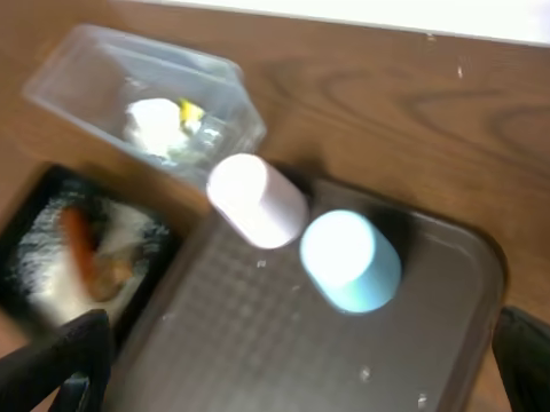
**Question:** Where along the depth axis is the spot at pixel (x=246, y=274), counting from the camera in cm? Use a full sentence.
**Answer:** The camera is separated from the spot at pixel (x=246, y=274) by 38.5 cm.

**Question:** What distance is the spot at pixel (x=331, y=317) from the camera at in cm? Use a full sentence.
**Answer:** Measured from the camera, the spot at pixel (x=331, y=317) is 33.4 cm away.

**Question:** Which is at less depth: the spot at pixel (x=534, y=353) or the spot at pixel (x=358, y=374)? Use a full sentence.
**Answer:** In the depth comparison of the spot at pixel (x=534, y=353) and the spot at pixel (x=358, y=374), the closer one is the spot at pixel (x=534, y=353).

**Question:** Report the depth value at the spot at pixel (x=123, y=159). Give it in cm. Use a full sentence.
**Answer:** Seen from the camera, the spot at pixel (x=123, y=159) lies at a depth of 53.9 cm.

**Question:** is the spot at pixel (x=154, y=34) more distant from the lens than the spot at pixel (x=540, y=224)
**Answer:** yes

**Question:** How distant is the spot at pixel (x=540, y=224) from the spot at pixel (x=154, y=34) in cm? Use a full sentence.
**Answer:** From the spot at pixel (x=154, y=34) to the spot at pixel (x=540, y=224) it is 63.9 cm.

